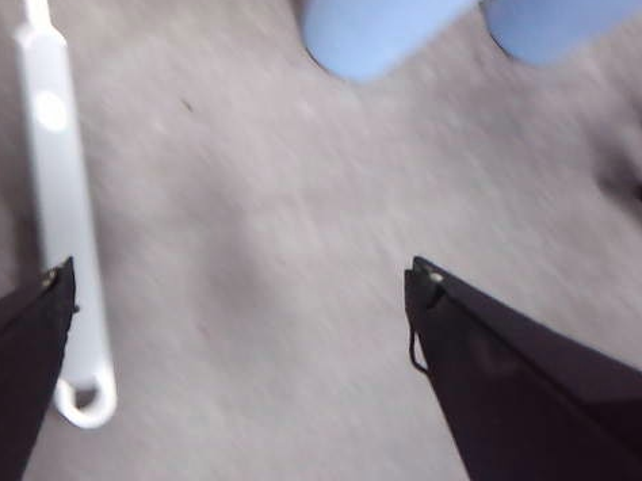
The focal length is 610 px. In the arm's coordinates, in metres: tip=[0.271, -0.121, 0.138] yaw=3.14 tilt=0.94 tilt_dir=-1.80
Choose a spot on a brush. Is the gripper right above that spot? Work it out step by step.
Brush: at (57, 171)
Spot straight below the gripper: (147, 392)
Error right in the picture ≈ -0.046 m
Error up in the picture ≈ 0.078 m
Picture right, in the arm's axes = (cos(yaw), sin(yaw)) = (cos(3.14), sin(3.14)) = (-1.000, 0.002)
Picture up, in the arm's axes = (-sin(yaw), cos(yaw)) = (-0.002, -1.000)
Move = error right × picture right + error up × picture up = -0.046 × (-1.000, 0.002) + 0.078 × (-0.002, -1.000) = (0.046, -0.078) m
New position = tip + move = (0.271, -0.121) + (0.046, -0.078) = (0.317, -0.199) m
Length of the move = √(0.046² + (-0.078)²) = 0.091 m
Lined up (within 0.02 m)? 0.091 ≥ 0.02, so no
